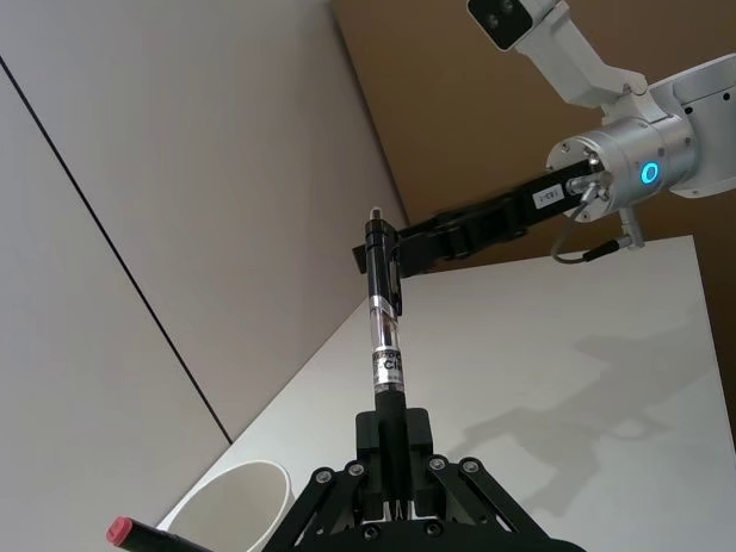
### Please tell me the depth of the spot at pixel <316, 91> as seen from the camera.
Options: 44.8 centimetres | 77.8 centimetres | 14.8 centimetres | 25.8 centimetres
77.8 centimetres

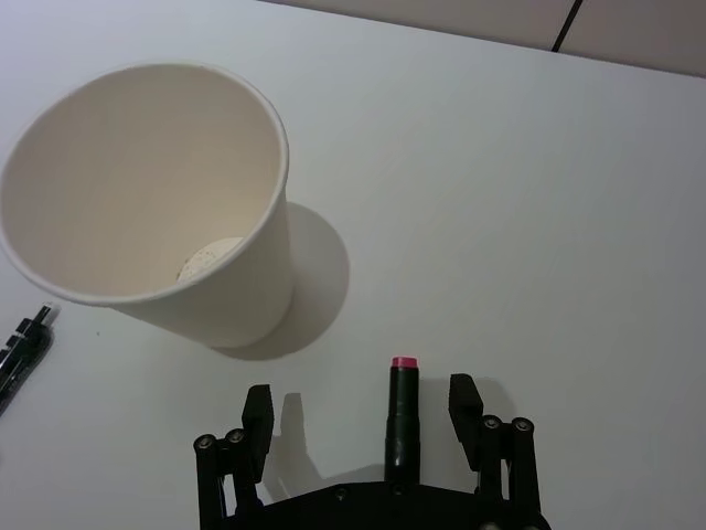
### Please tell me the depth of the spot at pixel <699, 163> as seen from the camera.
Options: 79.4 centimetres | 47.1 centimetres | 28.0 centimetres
28.0 centimetres

